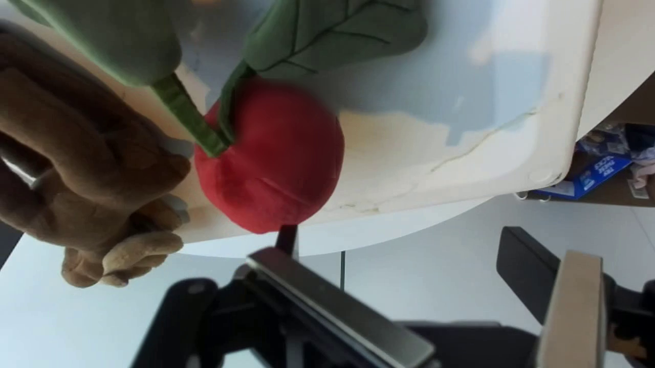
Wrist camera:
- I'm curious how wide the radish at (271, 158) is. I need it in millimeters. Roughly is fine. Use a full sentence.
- The radish at (271, 158) is roughly 54 millimetres across.
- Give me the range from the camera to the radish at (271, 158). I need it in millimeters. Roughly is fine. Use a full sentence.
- The picture puts the radish at (271, 158) at a depth of 166 millimetres.
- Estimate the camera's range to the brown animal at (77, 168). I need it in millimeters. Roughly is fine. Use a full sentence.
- The brown animal at (77, 168) lies at roughly 188 millimetres from the camera.
